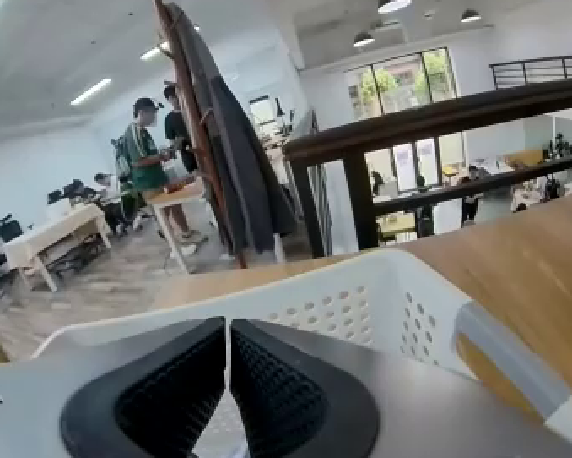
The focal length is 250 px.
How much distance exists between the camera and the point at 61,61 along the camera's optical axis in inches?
114.15

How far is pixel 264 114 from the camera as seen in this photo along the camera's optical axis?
17.595 feet

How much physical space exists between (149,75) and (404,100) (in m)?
6.157

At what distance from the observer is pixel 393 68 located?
5.679m

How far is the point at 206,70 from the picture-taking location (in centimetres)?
82.1

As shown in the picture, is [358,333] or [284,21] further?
[284,21]

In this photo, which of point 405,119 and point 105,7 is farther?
point 105,7

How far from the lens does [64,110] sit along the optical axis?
3656mm

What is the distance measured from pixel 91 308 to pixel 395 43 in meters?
7.674

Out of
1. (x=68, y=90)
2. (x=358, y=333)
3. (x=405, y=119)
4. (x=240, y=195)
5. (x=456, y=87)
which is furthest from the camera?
(x=456, y=87)

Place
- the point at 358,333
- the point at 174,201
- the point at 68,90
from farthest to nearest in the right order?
the point at 68,90 > the point at 174,201 > the point at 358,333

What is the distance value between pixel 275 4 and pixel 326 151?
7.789ft

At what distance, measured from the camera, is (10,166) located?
296.6 cm

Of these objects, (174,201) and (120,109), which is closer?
(174,201)

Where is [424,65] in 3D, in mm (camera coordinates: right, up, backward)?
(3768, 4001, -5580)

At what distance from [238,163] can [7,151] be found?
5475mm

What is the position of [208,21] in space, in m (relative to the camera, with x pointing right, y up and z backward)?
(-1.290, 3.874, -3.641)

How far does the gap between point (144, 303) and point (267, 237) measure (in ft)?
4.682

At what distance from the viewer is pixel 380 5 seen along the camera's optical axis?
110.51 inches

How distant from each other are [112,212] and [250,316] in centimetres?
413.8

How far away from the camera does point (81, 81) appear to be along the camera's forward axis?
3.688m

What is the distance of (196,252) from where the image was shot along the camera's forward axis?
251.4 cm

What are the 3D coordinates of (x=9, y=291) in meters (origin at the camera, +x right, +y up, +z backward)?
(-3.911, -1.115, -2.362)
